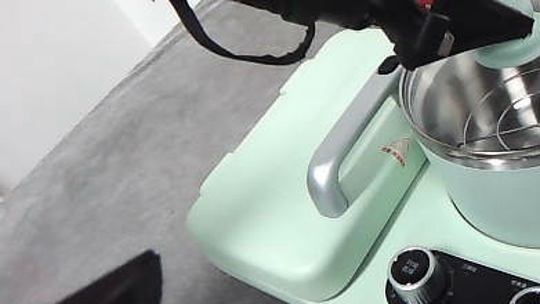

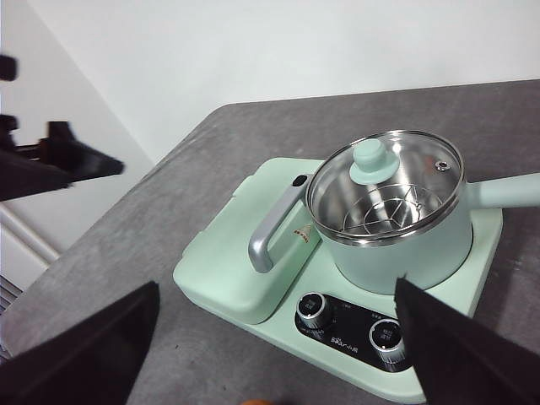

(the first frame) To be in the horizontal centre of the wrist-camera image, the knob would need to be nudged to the left.
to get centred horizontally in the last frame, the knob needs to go left.
